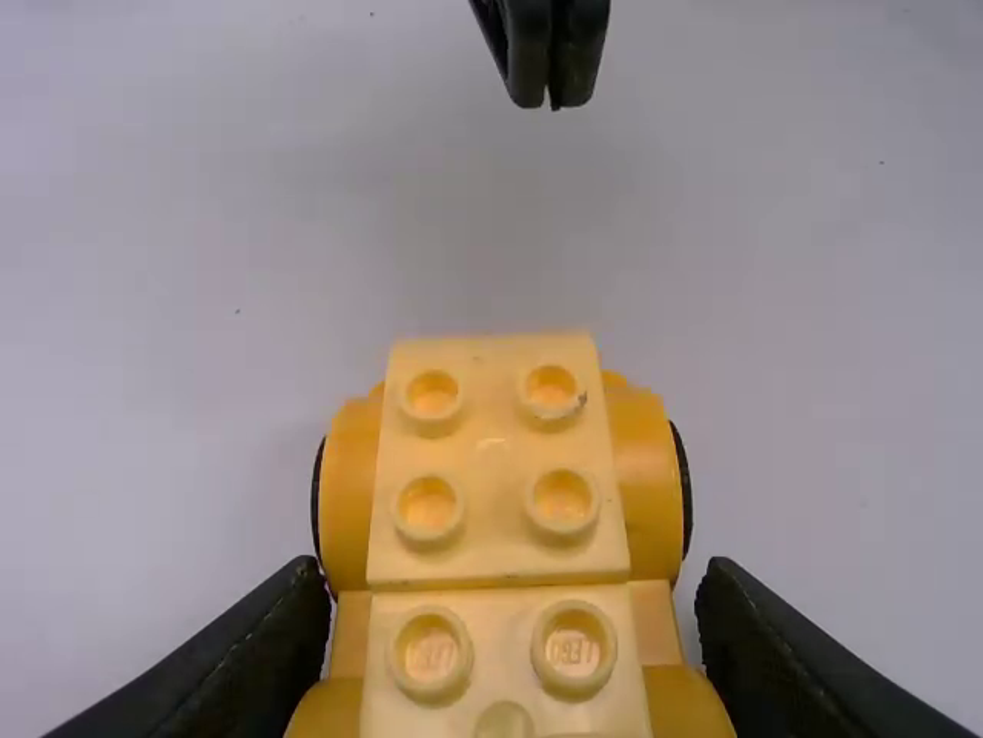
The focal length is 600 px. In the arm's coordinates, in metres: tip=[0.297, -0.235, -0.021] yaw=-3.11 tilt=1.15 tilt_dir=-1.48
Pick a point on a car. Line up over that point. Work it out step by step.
Car: at (499, 463)
Where the gripper would land: (507, 592)
Gap right in the image ≈ 0.002 m
Gap up in the image ≈ 0.009 m
Image right, in the arm's axes = (cos(yaw), sin(yaw)) = (cos(-3.11), sin(-3.11)) = (-1.000, -0.032)
Image up, in the arm's axes = (-sin(yaw), cos(yaw)) = (0.032, -1.000)
Move = gap right × image right + gap up × image up = 0.002 × (-1.000, -0.032) + 0.009 × (0.032, -1.000) = (-0.002, -0.009) m
New position = tip + move = (0.297, -0.235) + (-0.002, -0.009) = (0.295, -0.244) m
Length of the move = √((-0.002)² + (-0.009)²) = 0.009 m
Lined up before moving (within 0.02 m)? 0.009 < 0.02, so yes
